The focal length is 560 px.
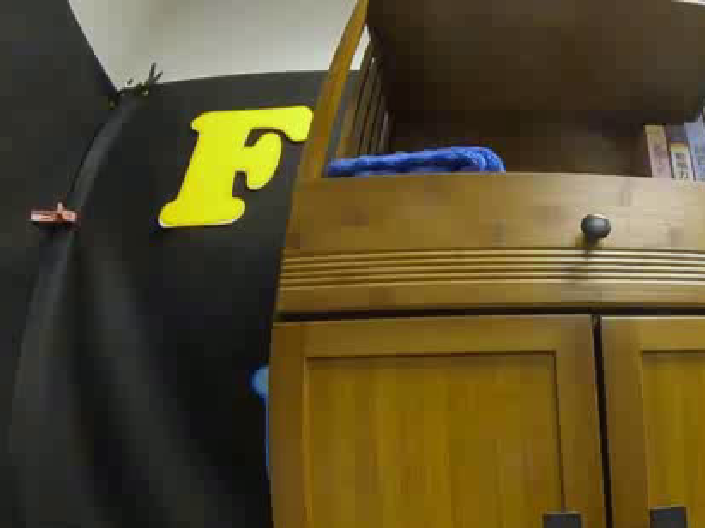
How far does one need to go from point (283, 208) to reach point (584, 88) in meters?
0.594

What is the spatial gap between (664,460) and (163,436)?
0.835 m

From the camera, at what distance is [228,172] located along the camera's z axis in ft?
3.683

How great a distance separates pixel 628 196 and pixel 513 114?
1.786 feet

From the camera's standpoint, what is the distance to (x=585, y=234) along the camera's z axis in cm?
44.8

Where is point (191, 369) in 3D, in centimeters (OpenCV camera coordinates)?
(-30.2, 19.2, 95.9)

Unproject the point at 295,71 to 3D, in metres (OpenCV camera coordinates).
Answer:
(-0.178, -0.525, 1.273)

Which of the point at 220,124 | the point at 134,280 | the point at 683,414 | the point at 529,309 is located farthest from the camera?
the point at 220,124

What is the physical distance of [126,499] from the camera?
34.51 inches

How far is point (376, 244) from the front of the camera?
508mm

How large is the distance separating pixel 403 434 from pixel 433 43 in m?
0.696

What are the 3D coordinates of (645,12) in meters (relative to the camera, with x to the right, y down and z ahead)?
(0.374, -0.456, 0.669)

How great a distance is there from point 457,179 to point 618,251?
0.172 metres

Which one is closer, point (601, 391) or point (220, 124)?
point (601, 391)

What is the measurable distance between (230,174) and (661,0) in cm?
84.6

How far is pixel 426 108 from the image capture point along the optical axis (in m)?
0.986

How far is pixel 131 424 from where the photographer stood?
92.8 cm

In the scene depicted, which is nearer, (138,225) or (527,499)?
(527,499)

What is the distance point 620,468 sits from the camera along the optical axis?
369mm

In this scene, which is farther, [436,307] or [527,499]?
[436,307]

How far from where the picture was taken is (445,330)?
0.457m

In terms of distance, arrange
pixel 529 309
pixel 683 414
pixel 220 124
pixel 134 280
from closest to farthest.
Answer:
pixel 683 414 < pixel 529 309 < pixel 134 280 < pixel 220 124

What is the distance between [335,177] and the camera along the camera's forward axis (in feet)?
2.001
